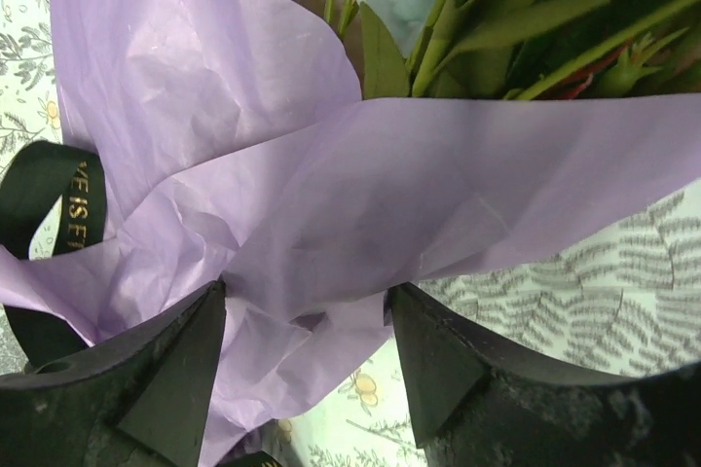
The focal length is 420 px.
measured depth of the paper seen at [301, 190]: 0.13 m
